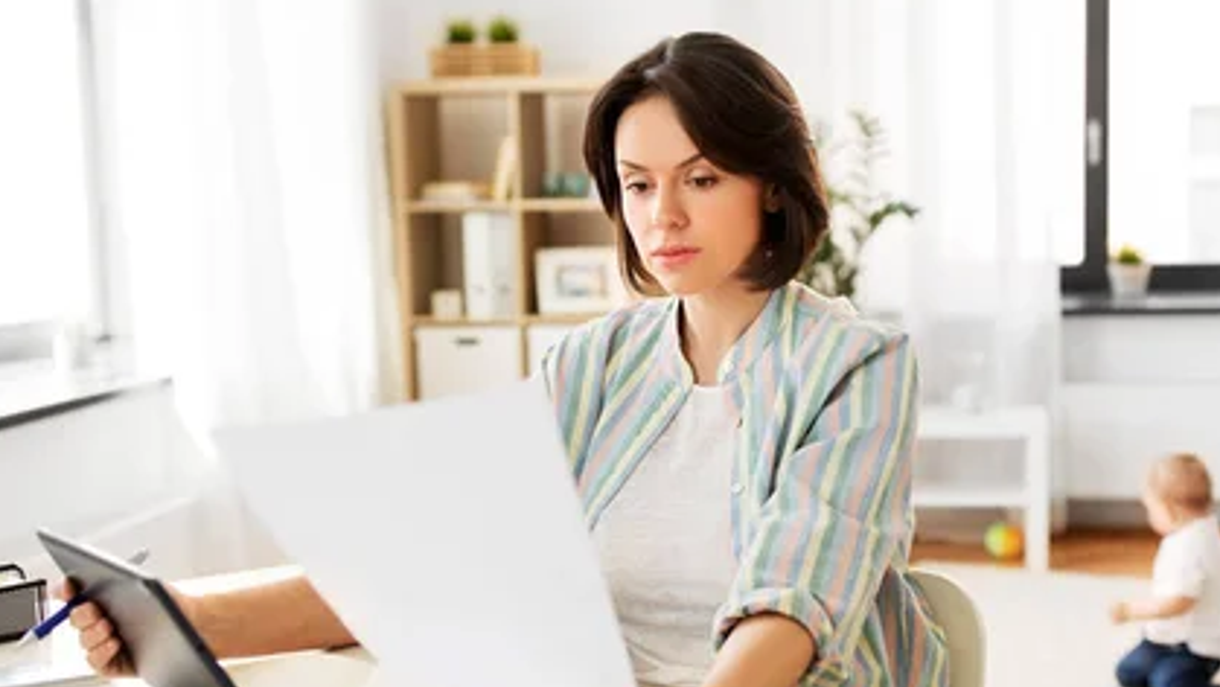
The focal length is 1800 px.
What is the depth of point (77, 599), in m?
1.360
